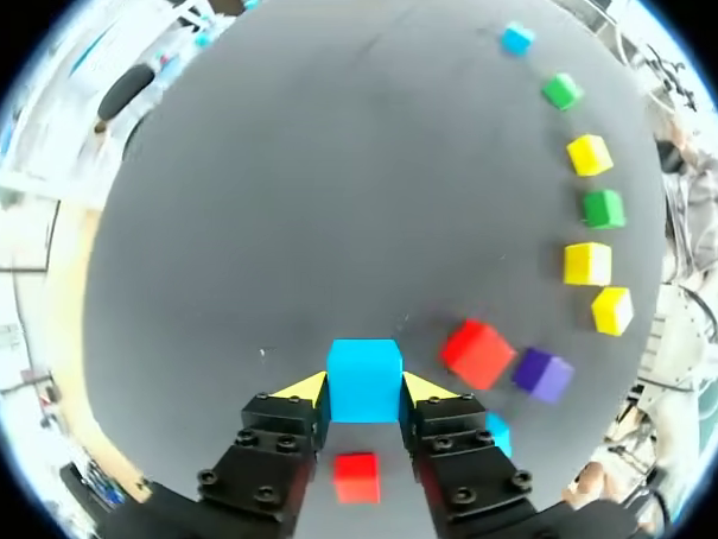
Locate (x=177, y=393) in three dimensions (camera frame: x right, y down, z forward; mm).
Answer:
(-162, 107, 157)

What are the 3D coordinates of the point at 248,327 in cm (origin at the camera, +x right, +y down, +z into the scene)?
(-7.6, 3.9, 15.6)

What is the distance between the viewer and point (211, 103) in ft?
0.533

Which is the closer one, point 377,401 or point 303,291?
point 377,401

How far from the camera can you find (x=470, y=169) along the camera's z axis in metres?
0.155

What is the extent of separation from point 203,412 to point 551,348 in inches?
11.53

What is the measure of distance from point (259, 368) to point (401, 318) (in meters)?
0.104

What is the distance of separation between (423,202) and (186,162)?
0.637 ft

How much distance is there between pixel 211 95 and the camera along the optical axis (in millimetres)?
163

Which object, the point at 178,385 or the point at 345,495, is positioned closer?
the point at 345,495

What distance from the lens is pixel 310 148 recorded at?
158 mm

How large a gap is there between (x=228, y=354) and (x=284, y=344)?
0.154ft

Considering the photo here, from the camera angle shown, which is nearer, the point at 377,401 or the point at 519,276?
the point at 377,401

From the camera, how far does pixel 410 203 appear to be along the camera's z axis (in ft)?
0.508

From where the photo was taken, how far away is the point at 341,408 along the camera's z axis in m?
0.096

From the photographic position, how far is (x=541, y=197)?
0.152m

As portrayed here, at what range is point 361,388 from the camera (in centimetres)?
9.5

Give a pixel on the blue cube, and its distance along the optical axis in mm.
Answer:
(364,378), 96 mm
